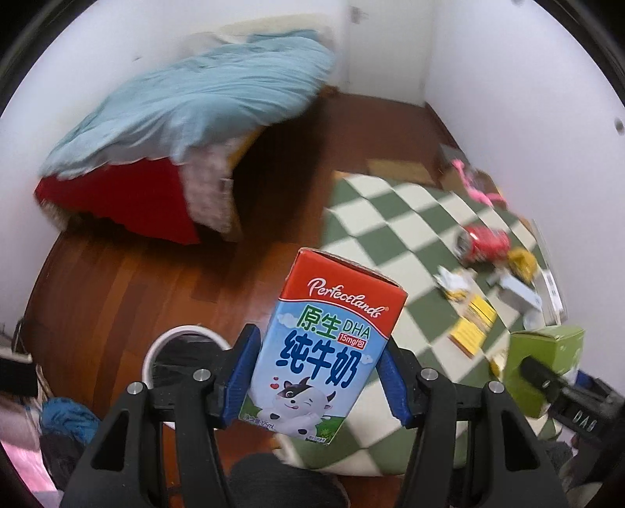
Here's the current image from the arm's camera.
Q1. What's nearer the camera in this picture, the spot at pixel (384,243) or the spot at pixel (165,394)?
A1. the spot at pixel (165,394)

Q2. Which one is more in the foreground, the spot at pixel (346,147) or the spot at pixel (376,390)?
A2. the spot at pixel (376,390)

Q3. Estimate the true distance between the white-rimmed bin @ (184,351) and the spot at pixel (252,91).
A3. around 78.9 centimeters

